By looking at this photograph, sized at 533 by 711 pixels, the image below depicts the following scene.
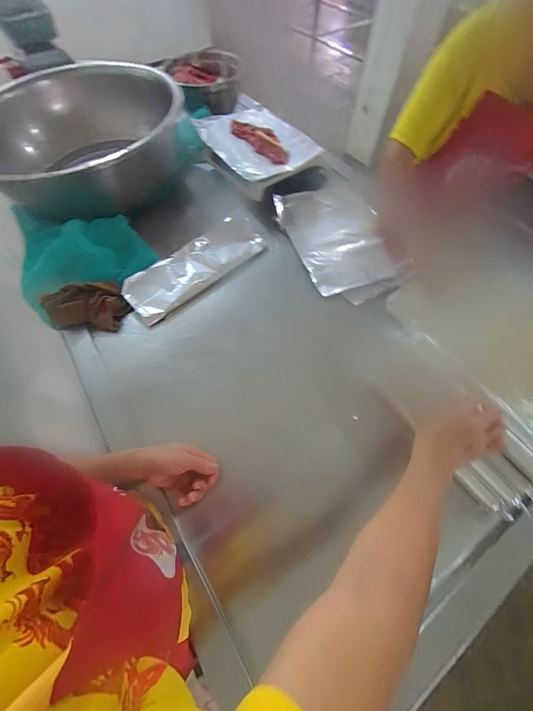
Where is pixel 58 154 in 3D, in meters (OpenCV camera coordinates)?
(-0.692, -0.668, 0.890)

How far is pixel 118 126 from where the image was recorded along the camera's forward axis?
0.932 m

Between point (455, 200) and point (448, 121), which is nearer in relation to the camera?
point (448, 121)

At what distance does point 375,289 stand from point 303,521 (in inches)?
24.96

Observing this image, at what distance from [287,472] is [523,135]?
40.40 inches

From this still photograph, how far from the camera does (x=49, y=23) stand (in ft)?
2.811

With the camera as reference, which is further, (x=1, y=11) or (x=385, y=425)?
(x=1, y=11)

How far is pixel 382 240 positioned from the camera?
0.829m

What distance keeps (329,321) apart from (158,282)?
46.4 centimetres

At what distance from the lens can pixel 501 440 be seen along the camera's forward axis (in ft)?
1.376

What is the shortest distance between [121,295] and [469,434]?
786 millimetres

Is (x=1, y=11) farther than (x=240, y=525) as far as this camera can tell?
Yes

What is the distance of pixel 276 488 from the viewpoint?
2.301 ft

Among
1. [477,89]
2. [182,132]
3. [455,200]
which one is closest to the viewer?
[477,89]

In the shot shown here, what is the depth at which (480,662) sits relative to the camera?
3.719ft

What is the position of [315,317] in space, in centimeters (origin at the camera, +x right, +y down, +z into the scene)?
(13.0, -9.9, 70.7)

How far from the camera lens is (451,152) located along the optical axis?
0.725 metres

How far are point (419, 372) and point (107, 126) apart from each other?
1261 millimetres

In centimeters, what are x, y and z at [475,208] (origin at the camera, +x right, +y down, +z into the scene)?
(62.2, -43.8, 79.8)

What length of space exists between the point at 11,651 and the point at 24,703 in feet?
0.102

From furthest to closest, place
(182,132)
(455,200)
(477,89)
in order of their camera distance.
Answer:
(182,132)
(455,200)
(477,89)

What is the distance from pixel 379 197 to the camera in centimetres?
86.5

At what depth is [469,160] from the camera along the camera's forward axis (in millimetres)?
730
